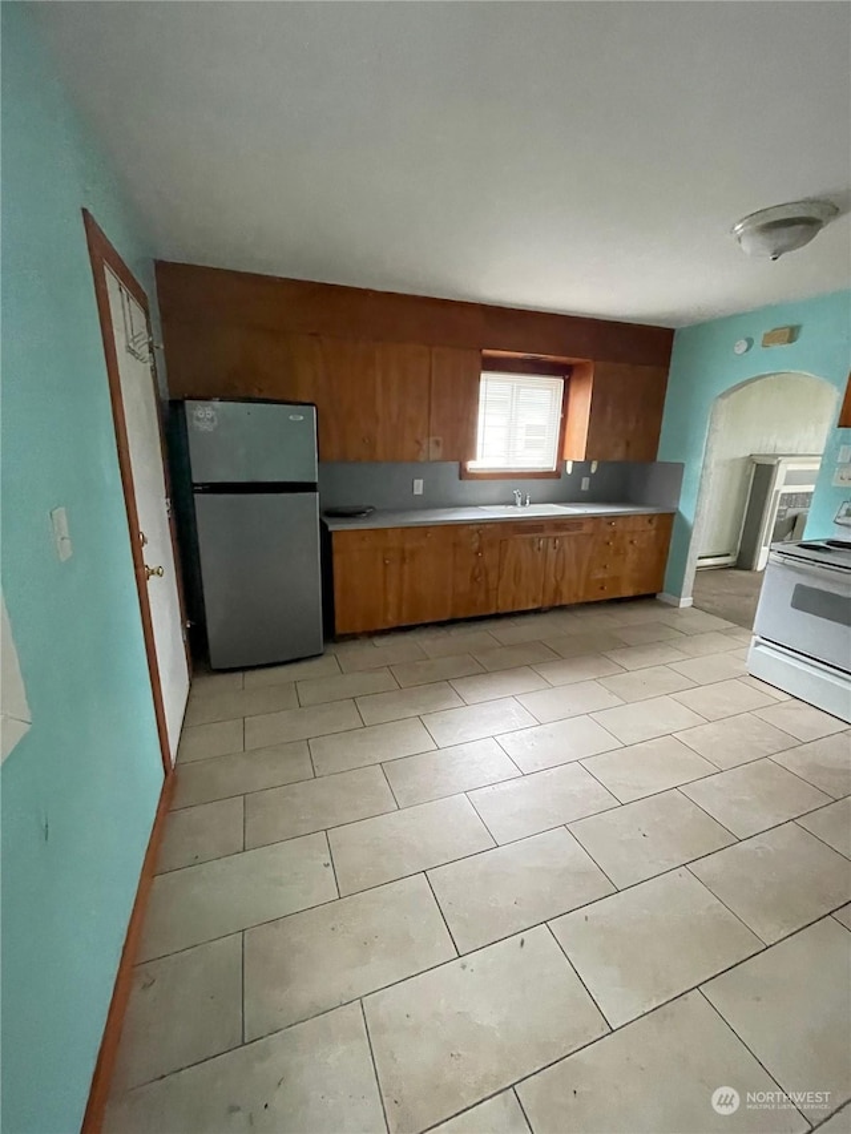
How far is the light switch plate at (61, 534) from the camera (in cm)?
107.7
